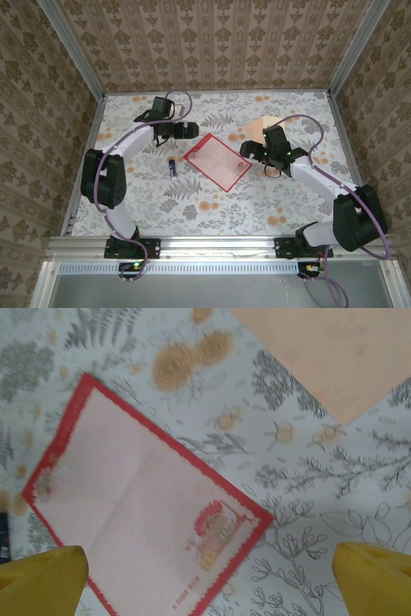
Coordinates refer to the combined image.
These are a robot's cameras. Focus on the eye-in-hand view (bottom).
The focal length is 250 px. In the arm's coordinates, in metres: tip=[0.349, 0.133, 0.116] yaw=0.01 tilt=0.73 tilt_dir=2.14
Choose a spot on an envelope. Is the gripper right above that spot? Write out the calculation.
Envelope: at (333, 353)
Spot straight below the gripper: (268, 530)
Gap right in the image ~ 0.055 m
Gap up in the image ~ 0.121 m
Image right, in the arm's axes = (cos(yaw), sin(yaw)) = (cos(0.01), sin(0.01)) = (1.000, 0.010)
Image up, in the arm's axes = (-sin(yaw), cos(yaw)) = (-0.010, 1.000)
Move = gap right * image right + gap up * image up = 0.055 * (1.000, 0.010) + 0.121 * (-0.010, 1.000) = (0.054, 0.122) m
Goal = tip + move = (0.349, 0.133) + (0.054, 0.122) = (0.403, 0.255) m
Length of the move = sqrt(0.054**2 + 0.122**2) = 0.133 m
Lined up (within 0.02 m)? 0.133 >= 0.02, so no
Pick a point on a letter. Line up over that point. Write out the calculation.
Letter: at (142, 520)
Spot straight below the gripper: (268, 530)
Gap right in the image ~ -0.113 m
Gap up in the image ~ 0.006 m
Image right, in the arm's axes = (cos(yaw), sin(yaw)) = (cos(0.01), sin(0.01)) = (1.000, 0.010)
Image up, in the arm's axes = (-sin(yaw), cos(yaw)) = (-0.010, 1.000)
Move = gap right * image right + gap up * image up = -0.113 * (1.000, 0.010) + 0.006 * (-0.010, 1.000) = (-0.113, 0.005) m
Goal = tip + move = (0.349, 0.133) + (-0.113, 0.005) = (0.236, 0.138) m
Length of the move = sqrt((-0.113)**2 + 0.005**2) = 0.113 m
Already lined up (within 0.02 m)? 0.113 >= 0.02, so no
